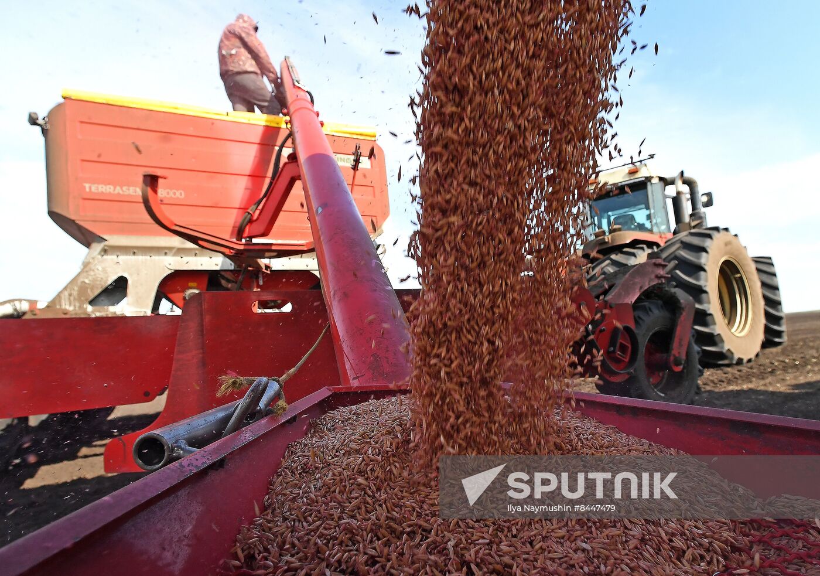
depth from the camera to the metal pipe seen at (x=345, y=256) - 14.5 feet.
